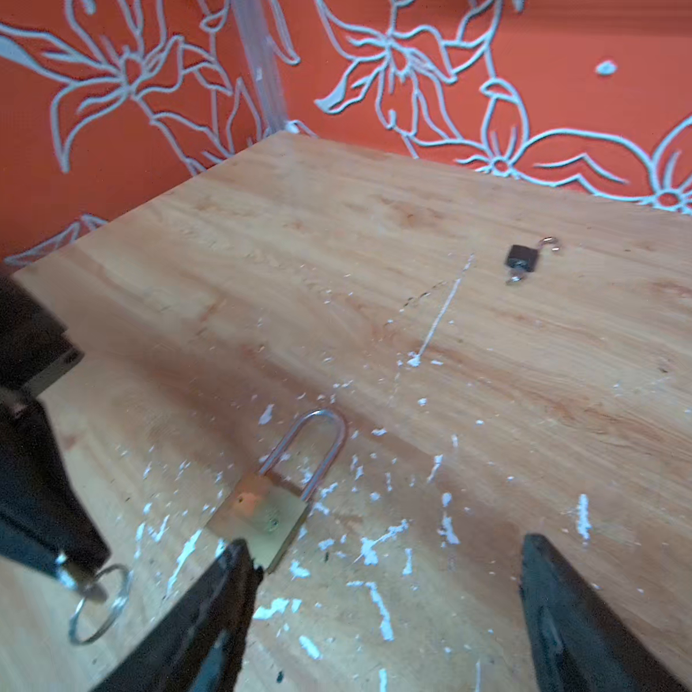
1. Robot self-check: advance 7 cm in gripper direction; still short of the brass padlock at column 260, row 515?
Yep.
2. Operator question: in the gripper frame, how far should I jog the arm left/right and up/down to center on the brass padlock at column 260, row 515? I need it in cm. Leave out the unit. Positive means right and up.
(-8.4, -13.5)
